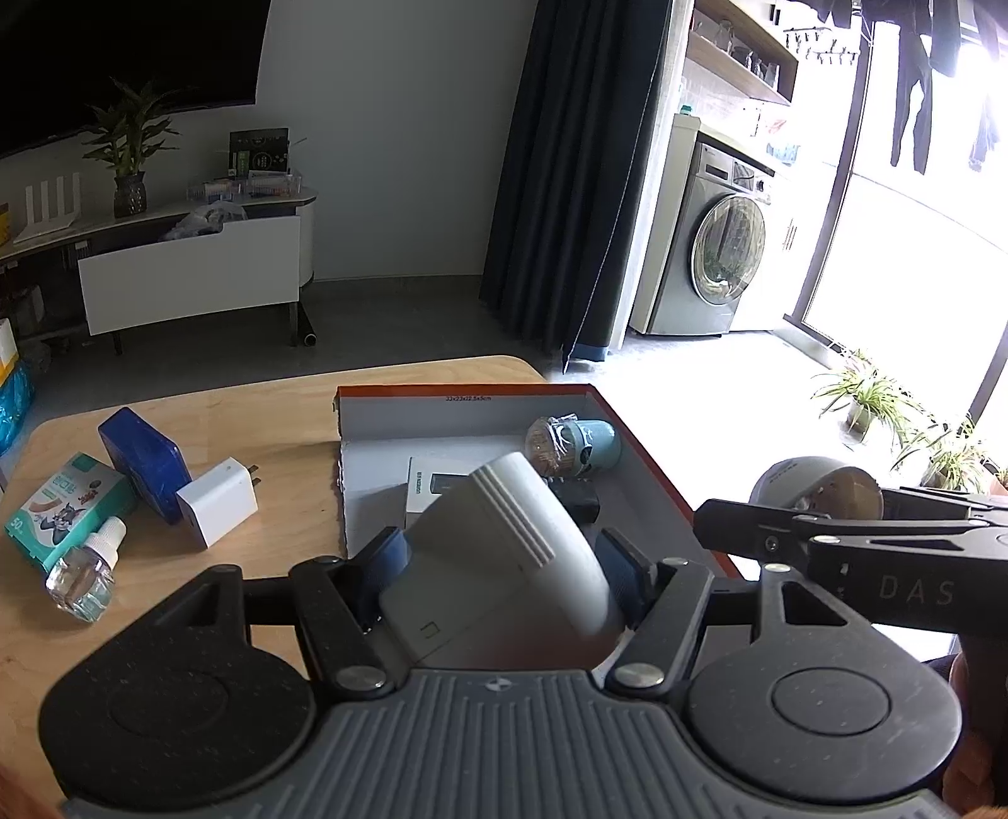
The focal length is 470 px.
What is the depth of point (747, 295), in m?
2.005
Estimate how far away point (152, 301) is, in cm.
90.1
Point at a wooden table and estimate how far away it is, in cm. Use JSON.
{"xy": [284, 404], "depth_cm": 41.4}
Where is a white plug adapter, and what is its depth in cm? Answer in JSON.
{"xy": [218, 501], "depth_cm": 26.3}
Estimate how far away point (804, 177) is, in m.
1.977
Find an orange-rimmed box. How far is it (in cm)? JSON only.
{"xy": [630, 464], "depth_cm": 37.2}
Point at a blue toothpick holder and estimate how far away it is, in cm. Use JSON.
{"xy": [577, 445], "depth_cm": 36.0}
